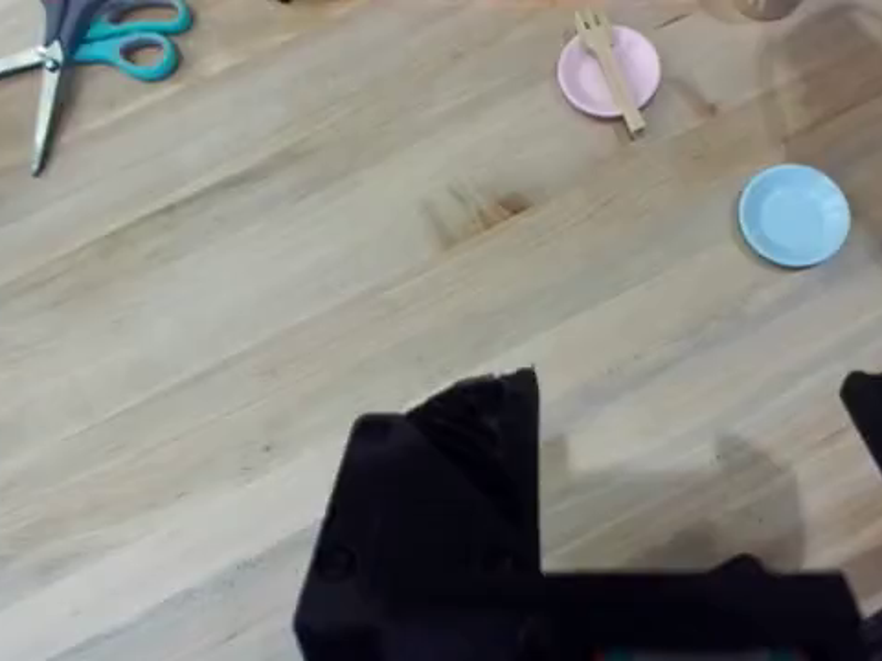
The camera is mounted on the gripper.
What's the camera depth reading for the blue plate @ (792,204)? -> About 49.5 centimetres.
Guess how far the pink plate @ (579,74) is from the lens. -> About 52.7 centimetres.
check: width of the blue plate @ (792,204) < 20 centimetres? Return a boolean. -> True
